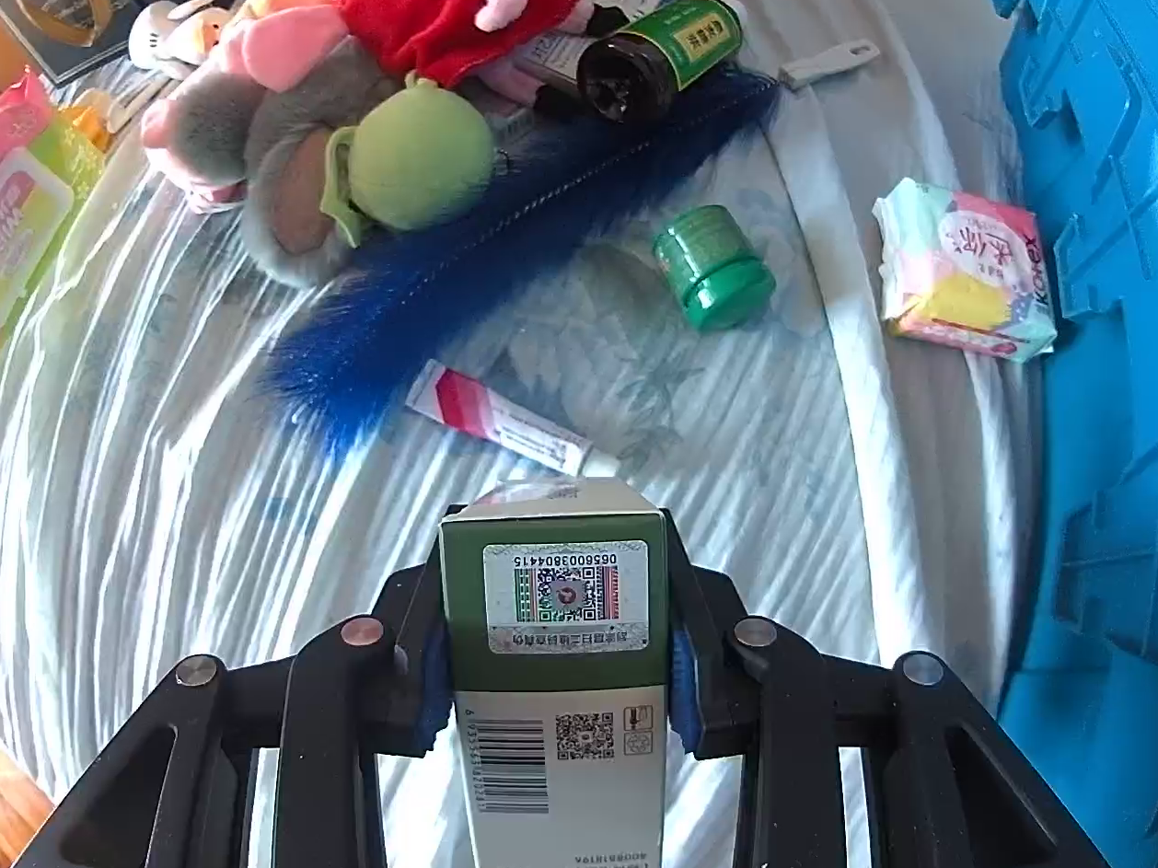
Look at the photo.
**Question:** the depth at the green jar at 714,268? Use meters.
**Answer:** 0.221 m

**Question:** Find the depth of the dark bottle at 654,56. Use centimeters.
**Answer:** 22.8 cm

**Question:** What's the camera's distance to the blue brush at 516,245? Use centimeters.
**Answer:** 25.1 cm

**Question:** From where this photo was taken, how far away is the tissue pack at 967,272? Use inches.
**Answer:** 7.9 in

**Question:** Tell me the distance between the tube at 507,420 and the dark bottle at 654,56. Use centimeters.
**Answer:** 17.7 cm

